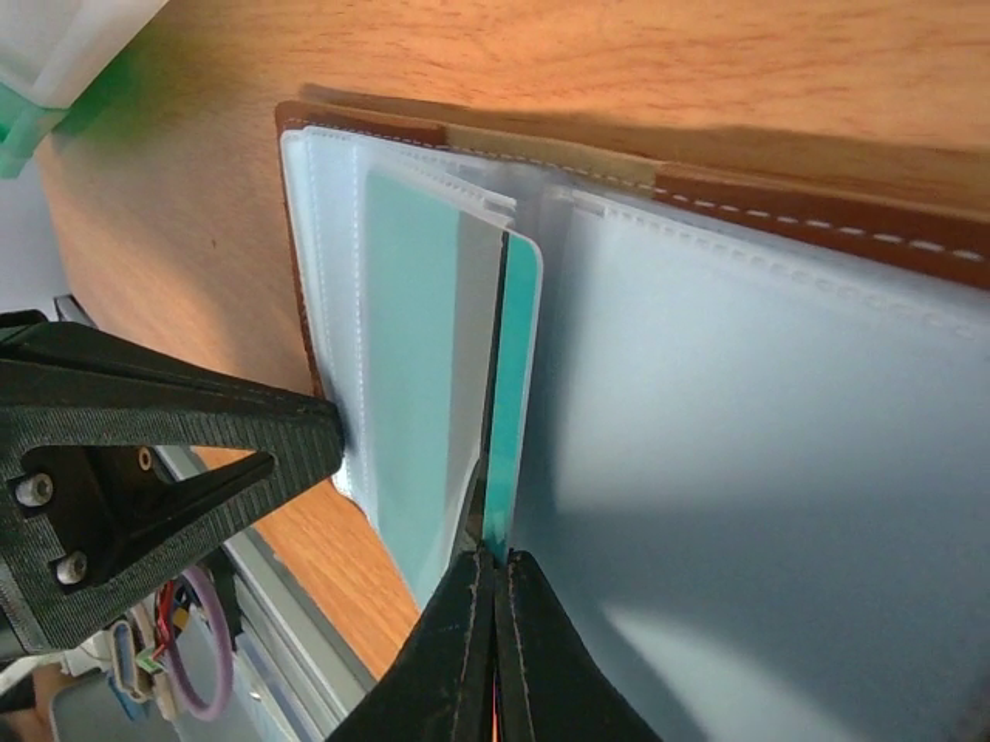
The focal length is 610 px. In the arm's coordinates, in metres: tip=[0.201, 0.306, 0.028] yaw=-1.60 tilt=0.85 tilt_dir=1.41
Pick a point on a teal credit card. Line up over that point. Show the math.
Teal credit card: at (452, 282)
Where the gripper would land: (539, 555)
Gap right in the picture ≈ -0.012 m
Gap up in the picture ≈ 0.046 m
Picture right, in the arm's axes = (cos(yaw), sin(yaw)) = (cos(-1.60), sin(-1.60)) = (-0.029, -1.000)
Picture up, in the arm's axes = (-sin(yaw), cos(yaw)) = (1.000, -0.029)
Move = gap right × picture right + gap up × picture up = -0.012 × (-0.029, -1.000) + 0.046 × (1.000, -0.029) = (0.046, 0.011) m
Goal = tip + move = (0.201, 0.306) + (0.046, 0.011) = (0.247, 0.317) m
Distance to move = √(0.046² + 0.011²) = 0.047 m
Lined up to begin with (within 0.02 m)? 0.047 ≥ 0.02, so no
